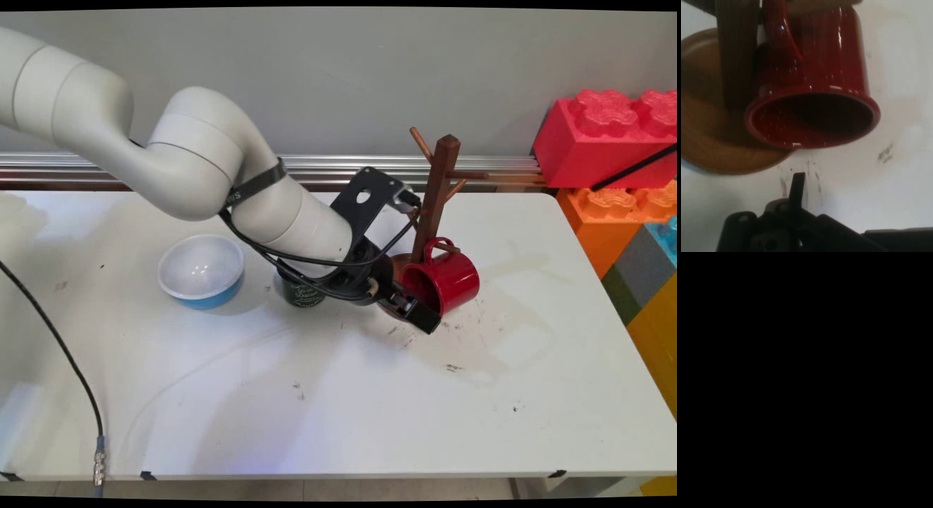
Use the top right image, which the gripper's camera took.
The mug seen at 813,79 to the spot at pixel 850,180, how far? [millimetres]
The distance is about 142 millimetres.
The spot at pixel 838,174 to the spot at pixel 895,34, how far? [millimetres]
The distance is about 185 millimetres.
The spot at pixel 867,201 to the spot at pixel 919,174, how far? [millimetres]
The distance is about 65 millimetres.
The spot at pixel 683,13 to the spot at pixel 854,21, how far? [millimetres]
The distance is about 188 millimetres.
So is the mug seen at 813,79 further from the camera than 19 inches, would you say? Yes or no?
no
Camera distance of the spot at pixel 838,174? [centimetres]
30.3 centimetres from the camera.
